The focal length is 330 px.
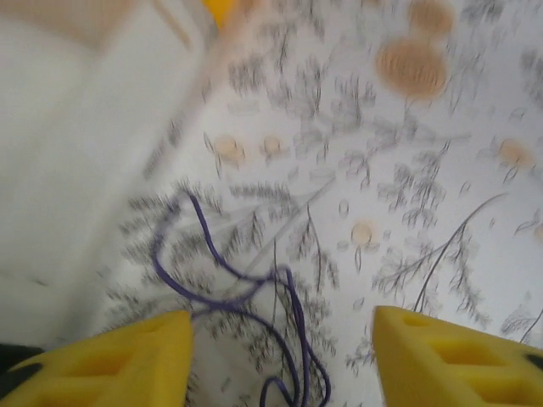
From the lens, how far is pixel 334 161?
149mm

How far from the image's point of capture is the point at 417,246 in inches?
5.61

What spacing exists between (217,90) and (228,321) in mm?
101

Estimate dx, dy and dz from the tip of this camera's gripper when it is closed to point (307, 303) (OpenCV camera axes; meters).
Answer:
(0.011, 0.004, 0.035)

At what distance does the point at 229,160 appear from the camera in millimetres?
142

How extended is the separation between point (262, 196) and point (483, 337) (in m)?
0.091

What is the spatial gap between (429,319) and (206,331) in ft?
0.253

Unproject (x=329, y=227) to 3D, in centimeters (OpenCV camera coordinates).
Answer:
(2.3, 1.0, 13.9)

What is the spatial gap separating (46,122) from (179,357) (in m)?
0.111

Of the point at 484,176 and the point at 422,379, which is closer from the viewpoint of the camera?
the point at 422,379

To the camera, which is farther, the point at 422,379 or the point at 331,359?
the point at 331,359

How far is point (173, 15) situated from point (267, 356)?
0.124 metres

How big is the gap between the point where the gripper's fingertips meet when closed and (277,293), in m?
0.035

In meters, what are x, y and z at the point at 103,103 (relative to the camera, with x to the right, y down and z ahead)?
(-0.051, -0.030, 0.097)

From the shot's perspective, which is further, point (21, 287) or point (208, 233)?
point (208, 233)

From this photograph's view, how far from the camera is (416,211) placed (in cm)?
14.7

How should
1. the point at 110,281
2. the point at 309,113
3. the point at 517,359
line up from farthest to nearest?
the point at 309,113 → the point at 110,281 → the point at 517,359

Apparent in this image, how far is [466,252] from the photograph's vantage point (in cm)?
14.5

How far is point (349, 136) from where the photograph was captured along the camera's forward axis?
0.154 m

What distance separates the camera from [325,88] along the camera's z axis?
16.0 cm

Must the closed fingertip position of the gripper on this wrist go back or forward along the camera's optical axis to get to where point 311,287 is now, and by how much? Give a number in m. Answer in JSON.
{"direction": "forward", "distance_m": 0.037}

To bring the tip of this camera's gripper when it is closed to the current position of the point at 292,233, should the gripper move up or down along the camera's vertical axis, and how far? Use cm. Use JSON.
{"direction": "up", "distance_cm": 2.2}

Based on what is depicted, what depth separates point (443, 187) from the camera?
153mm

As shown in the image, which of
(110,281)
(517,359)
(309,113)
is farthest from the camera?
(309,113)

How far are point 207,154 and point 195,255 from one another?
0.142ft

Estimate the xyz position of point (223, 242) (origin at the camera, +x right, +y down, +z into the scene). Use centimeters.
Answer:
(-2.0, 1.5, 13.1)

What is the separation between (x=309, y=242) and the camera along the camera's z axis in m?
0.136
